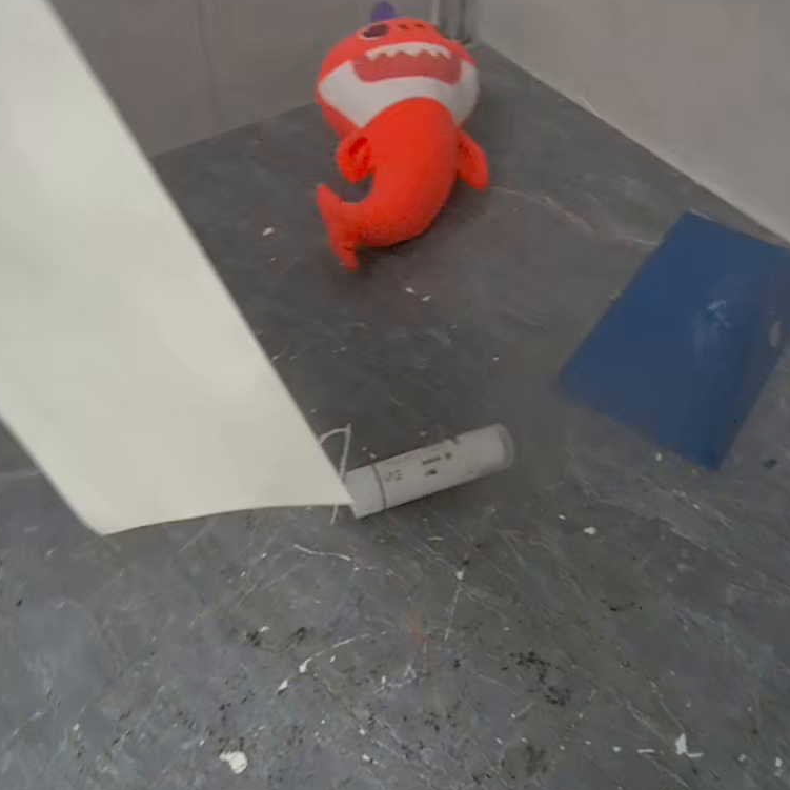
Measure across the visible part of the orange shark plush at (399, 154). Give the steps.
True size ≈ 18.2 cm
Edges: (387, 13), (407, 241)
Apparent size = sqrt((407 - 387)^2 + (241 - 13)^2) = 229 px
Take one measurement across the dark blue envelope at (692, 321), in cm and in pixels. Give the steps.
True size ≈ 11.1 cm
Edges: (627, 285), (775, 367)
Apparent size = sqrt((775 - 627)^2 + (367 - 285)^2) = 169 px
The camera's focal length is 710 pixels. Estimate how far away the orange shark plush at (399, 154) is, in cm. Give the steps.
Depth = focal length * true size / apparent size = 710 * 18.2 / 229 = 56.4 cm
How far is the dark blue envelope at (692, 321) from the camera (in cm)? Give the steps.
Depth = focal length * true size / apparent size = 710 * 11.1 / 169 = 46.6 cm
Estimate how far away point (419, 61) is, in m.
0.53
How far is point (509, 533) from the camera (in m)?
0.39
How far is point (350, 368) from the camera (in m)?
0.47
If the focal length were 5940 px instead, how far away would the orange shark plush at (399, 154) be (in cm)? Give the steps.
Depth = focal length * true size / apparent size = 5940 * 18.2 / 229 = 472.1 cm
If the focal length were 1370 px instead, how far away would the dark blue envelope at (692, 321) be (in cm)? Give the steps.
Depth = focal length * true size / apparent size = 1370 * 11.1 / 169 = 90.0 cm
